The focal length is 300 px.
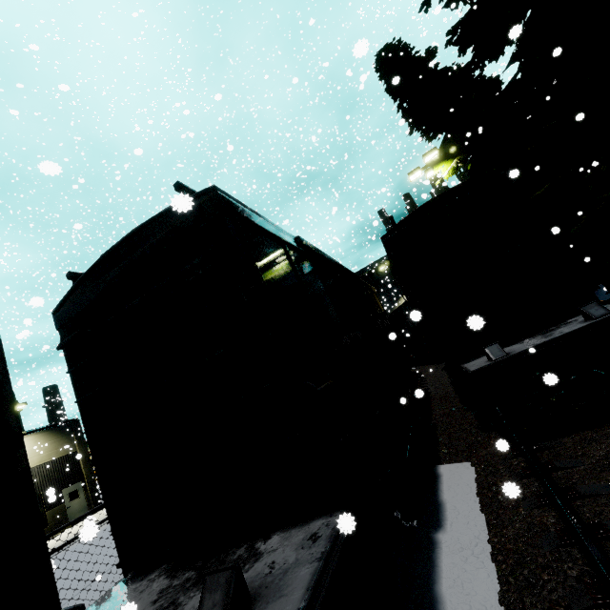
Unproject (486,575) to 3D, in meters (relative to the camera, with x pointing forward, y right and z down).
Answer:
(3.28, 1.95, 2.90)

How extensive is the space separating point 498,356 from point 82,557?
58.0 feet

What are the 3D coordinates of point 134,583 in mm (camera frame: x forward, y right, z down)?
(3154, -1760, 2883)

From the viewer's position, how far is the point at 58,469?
24.8m

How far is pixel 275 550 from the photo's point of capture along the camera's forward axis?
2.51 meters

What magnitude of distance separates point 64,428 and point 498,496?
33359 millimetres

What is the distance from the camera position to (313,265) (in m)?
5.83

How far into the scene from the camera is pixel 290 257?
15.1 feet

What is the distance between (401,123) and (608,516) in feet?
19.7

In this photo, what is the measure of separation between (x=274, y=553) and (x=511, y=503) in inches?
138

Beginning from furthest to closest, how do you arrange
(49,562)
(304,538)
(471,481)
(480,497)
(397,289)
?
(397,289) > (471,481) > (480,497) > (304,538) > (49,562)

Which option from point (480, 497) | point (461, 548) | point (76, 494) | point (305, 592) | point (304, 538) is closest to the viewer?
point (305, 592)

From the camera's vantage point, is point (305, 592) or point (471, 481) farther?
point (471, 481)

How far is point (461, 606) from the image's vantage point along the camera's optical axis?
3.02m

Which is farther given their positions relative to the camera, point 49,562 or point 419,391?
point 419,391

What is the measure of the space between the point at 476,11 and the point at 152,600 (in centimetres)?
1381

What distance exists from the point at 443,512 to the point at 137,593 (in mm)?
4044

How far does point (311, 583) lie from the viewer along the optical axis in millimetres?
1911

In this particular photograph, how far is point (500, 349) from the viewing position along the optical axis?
5641mm

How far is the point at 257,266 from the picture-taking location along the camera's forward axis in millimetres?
3350

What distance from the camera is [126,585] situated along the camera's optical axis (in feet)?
10.5

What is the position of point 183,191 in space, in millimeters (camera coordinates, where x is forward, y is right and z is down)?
(3619, -1442, -1352)

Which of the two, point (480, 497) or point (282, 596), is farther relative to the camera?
point (480, 497)
